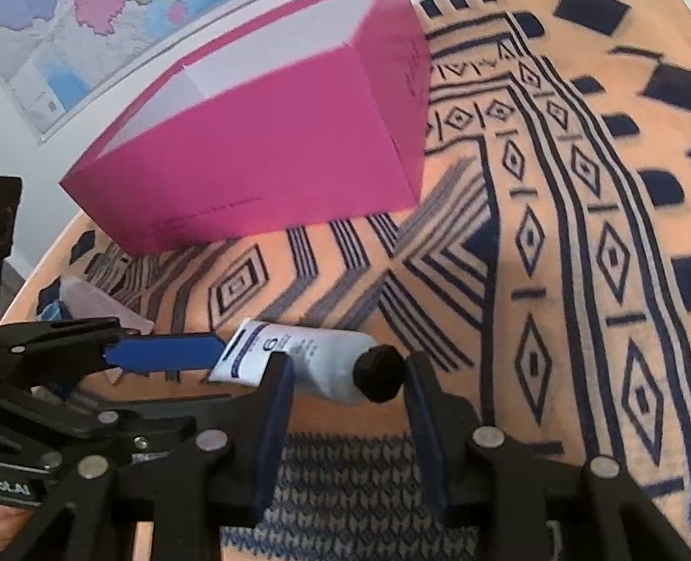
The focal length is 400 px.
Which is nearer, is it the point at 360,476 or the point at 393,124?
the point at 360,476

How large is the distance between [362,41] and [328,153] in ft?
0.21

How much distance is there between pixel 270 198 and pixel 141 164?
0.319 ft

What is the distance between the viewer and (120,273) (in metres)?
0.34

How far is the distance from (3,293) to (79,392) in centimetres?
136.8

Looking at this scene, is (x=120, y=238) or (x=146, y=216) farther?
(x=120, y=238)

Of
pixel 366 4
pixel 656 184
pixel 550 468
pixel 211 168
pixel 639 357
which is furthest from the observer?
pixel 366 4

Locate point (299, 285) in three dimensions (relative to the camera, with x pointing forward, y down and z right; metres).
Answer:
(0.227, 0.003, -0.026)

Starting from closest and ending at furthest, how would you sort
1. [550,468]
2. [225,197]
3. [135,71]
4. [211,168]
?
[550,468] < [211,168] < [225,197] < [135,71]

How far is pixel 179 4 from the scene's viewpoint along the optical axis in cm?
39.7

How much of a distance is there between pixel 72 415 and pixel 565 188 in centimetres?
24.1

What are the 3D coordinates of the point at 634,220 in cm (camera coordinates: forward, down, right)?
(15.6, -2.8, 14.1)

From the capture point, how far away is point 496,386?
140 mm

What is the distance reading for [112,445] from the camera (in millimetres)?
101

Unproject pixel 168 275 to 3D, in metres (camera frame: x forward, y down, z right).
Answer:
(0.297, -0.003, -0.140)

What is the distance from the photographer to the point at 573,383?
4.99 inches

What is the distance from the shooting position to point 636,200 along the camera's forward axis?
0.16 metres

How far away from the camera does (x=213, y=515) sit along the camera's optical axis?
6.4cm

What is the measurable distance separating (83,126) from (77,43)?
7.09 inches

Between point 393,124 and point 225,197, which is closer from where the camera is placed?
point 393,124

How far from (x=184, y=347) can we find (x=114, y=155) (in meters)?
0.16

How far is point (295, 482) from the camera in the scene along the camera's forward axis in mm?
148

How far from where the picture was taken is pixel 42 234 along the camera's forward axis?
0.97m
